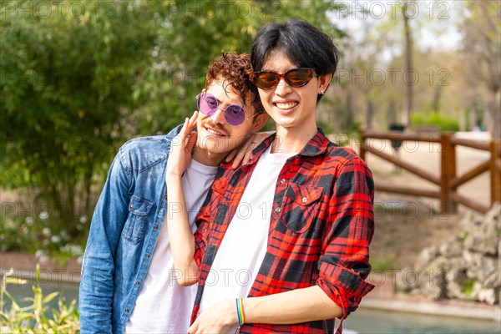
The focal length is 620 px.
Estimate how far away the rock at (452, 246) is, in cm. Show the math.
Edges: (439, 246), (463, 246)
Physical size ≈ 21.5 cm
Size in pixels = 463 - 439 = 24 px
Distance from the camera = focal length · physical size / size in pixels = 620 · 21.5 / 24 = 555.4 cm
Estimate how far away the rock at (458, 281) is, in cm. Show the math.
Edges: (456, 268), (456, 298)
Physical size ≈ 25.2 cm
Size in pixels = 298 - 268 = 30 px
Distance from the camera = focal length · physical size / size in pixels = 620 · 25.2 / 30 = 520.8 cm
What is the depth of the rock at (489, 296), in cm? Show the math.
Edges: (477, 296), (498, 296)
Physical size ≈ 17.3 cm
Size in pixels = 498 - 477 = 21 px
Distance from the camera = focal length · physical size / size in pixels = 620 · 17.3 / 21 = 510.8 cm
